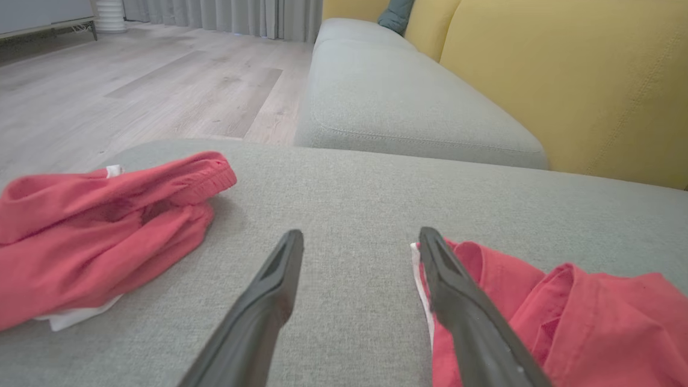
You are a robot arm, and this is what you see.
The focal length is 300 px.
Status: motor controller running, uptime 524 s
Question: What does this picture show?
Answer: A gripper's two dark fingers reach over a grey sofa seat with crumpled red fabric items lying on either side.

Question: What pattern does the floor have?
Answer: The floor has a wood-grain plank pattern.

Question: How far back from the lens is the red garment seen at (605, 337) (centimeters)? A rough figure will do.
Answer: 14 cm

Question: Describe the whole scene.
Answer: A gripper hovers over a sofa with grey seats and yellow back cushions, where red cloth items with white parts lie crumpled on the left and right. Behind the sofa's near section is a wood-look floor, with a grey curtain at the far end of the room.

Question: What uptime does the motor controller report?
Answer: The motor controller reports an uptime of 524 s.

